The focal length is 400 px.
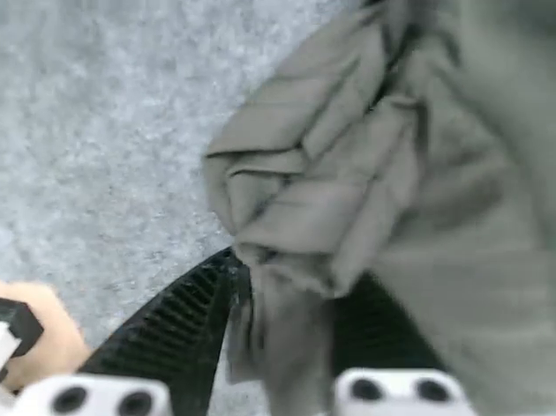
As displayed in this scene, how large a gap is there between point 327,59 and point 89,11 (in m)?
0.053

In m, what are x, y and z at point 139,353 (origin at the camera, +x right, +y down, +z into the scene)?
(-0.030, 0.031, 0.086)

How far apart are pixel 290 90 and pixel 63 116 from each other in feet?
0.182

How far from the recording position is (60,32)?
0.088m

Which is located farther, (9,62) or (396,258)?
(396,258)

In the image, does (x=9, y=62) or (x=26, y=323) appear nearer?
(x=9, y=62)

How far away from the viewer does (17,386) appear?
147 mm

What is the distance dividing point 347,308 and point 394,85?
5.6cm

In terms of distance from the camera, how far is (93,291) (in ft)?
0.411

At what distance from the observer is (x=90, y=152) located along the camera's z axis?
0.333 feet

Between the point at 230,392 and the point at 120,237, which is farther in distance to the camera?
the point at 230,392

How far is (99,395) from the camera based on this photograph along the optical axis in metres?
0.072

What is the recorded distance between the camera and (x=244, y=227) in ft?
0.349

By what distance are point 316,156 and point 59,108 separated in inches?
2.48

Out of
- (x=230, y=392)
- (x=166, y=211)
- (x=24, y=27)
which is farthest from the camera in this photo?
(x=230, y=392)

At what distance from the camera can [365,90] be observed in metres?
0.092

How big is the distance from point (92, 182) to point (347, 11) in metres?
0.076

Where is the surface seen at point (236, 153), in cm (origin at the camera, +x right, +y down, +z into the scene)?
(-1.0, -1.3, 9.9)

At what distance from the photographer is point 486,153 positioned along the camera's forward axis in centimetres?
10.0

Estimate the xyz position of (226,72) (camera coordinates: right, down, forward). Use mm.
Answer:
(-12, -31, 92)

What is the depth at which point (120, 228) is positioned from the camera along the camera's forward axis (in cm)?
11.4

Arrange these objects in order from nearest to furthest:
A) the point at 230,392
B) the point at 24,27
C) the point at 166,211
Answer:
the point at 24,27 → the point at 166,211 → the point at 230,392

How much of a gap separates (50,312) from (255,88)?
99 mm
